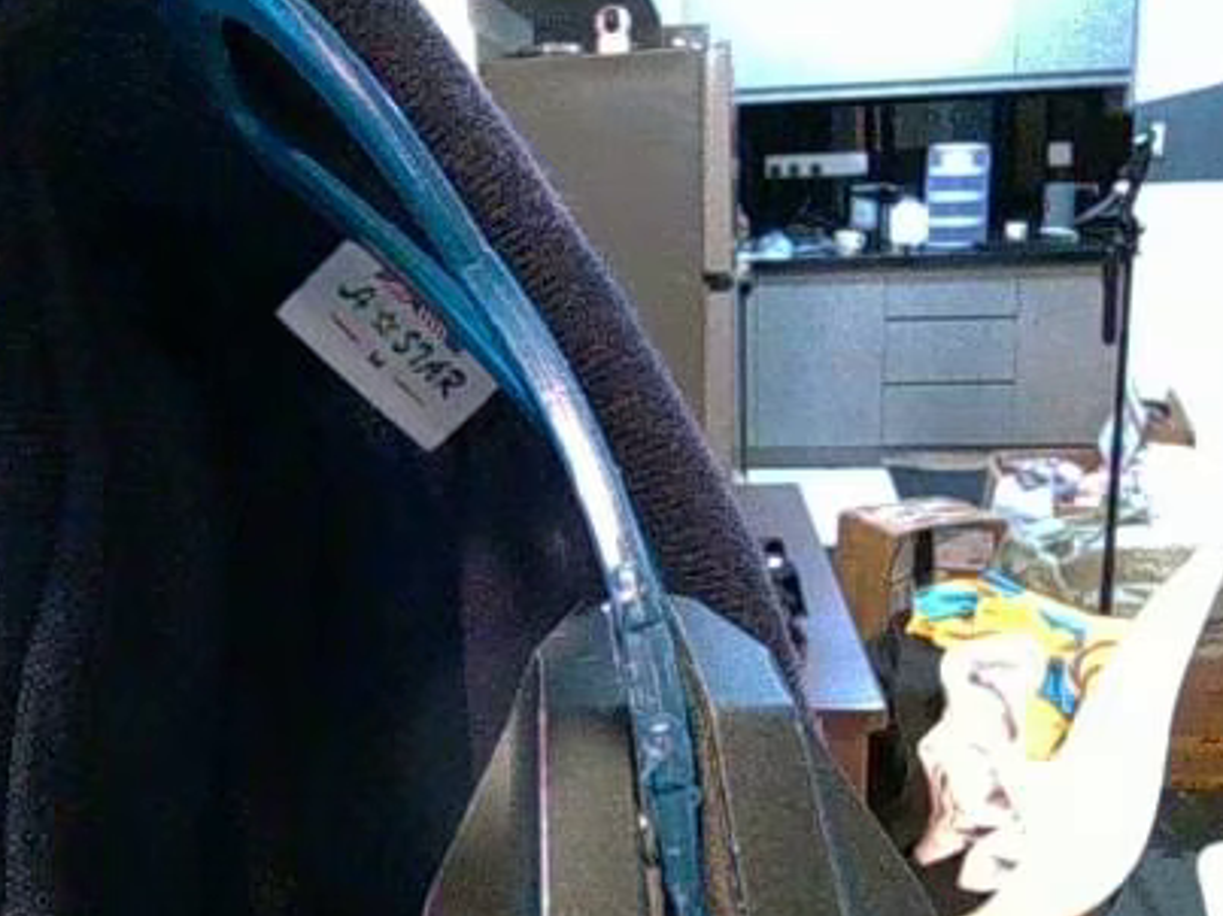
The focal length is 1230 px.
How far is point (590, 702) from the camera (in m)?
0.080
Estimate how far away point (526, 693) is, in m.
0.081
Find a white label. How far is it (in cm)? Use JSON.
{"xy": [353, 310], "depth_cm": 12.8}
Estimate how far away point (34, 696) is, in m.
0.124
